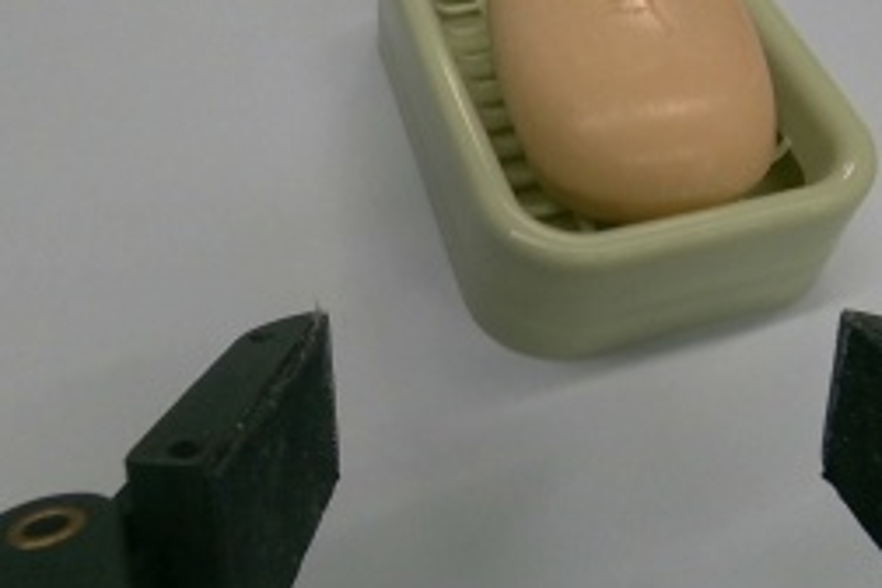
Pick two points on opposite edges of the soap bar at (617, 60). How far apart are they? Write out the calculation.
Physical size ≈ 5.3 cm
Edge pixels: (504, 99), (746, 18)
Size in the image = √((746 - 504)² + (99 - 18)²) = 255 px
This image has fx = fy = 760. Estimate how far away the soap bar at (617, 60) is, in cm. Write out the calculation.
Depth = focal length × physical size / size in the image = 760 × 5.3 / 255 = 15.8 cm
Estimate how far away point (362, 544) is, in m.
0.137
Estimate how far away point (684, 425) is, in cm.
15.3
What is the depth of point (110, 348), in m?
0.156
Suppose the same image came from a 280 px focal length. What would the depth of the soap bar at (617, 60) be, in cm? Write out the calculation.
Depth = focal length × physical size / size in the image = 280 × 5.3 / 255 = 5.8 cm
